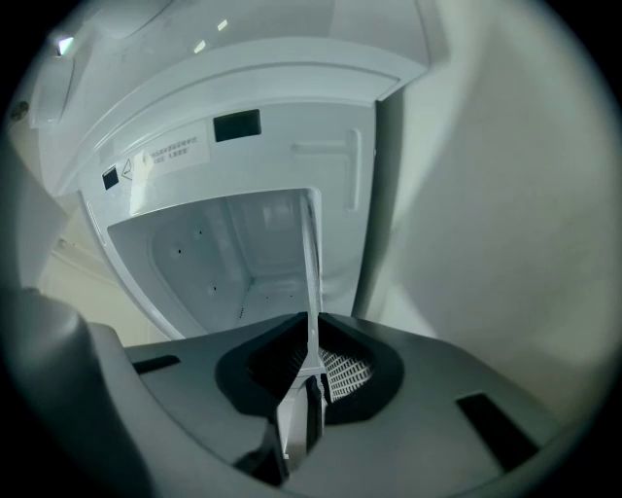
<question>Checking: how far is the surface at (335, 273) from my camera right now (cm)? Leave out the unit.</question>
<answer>9.9</answer>
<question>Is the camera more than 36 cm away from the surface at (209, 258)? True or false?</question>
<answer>False.</answer>
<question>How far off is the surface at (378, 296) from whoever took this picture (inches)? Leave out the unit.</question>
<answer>4.5</answer>
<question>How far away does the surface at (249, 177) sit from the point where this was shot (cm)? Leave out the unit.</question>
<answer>6.3</answer>
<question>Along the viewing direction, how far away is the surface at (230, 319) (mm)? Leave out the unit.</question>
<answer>277</answer>
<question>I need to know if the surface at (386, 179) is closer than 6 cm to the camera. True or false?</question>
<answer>False.</answer>
